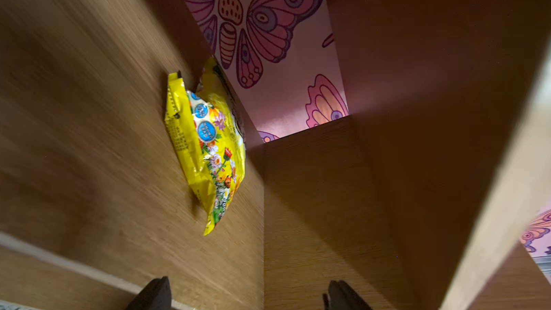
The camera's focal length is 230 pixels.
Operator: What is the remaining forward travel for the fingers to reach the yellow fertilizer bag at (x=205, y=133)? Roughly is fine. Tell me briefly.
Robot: I'd say 10 centimetres.
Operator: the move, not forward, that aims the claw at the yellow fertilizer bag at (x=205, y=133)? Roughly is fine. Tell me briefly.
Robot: Adjust 3 centimetres to the left and 3 centimetres up.
